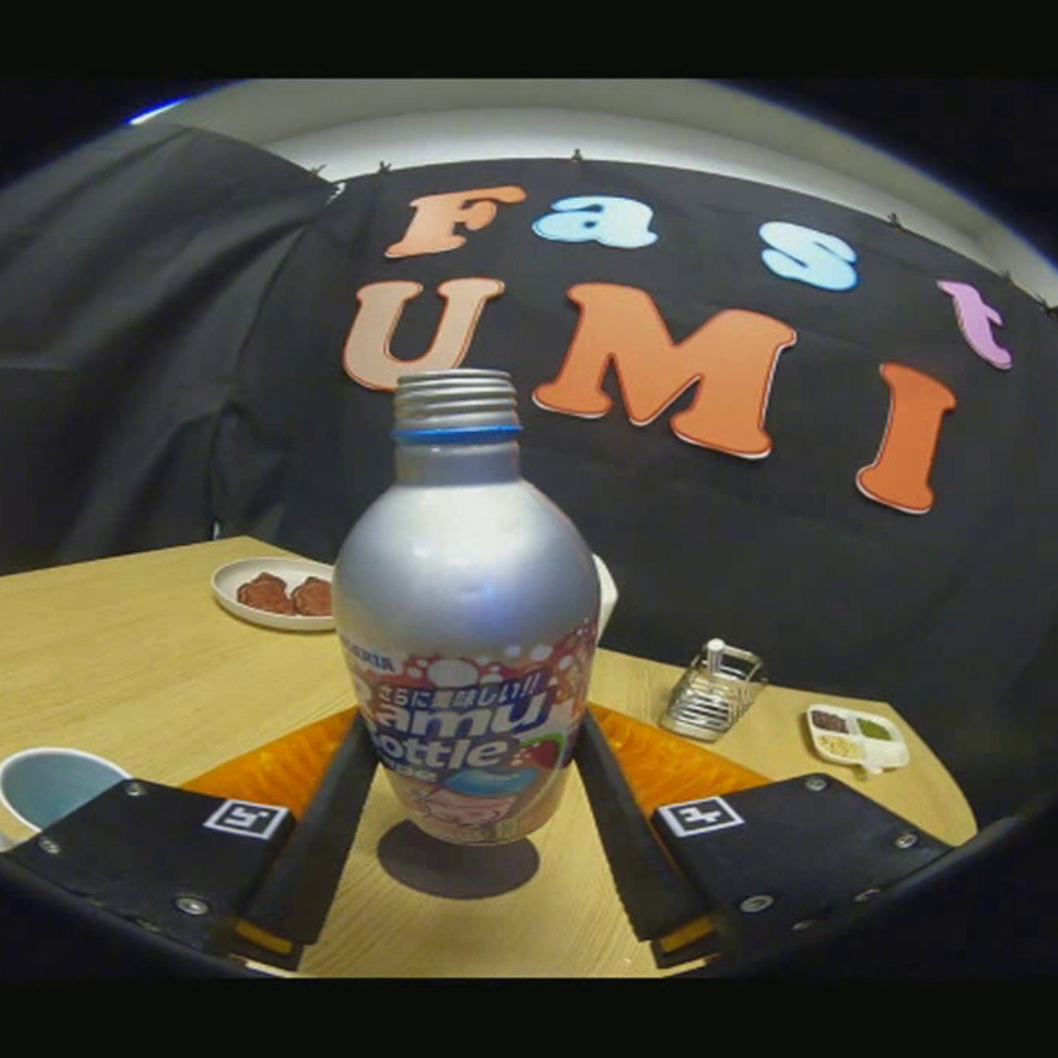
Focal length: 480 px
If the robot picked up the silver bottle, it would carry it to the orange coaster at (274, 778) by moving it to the left in the frame.
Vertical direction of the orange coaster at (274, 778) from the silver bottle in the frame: down
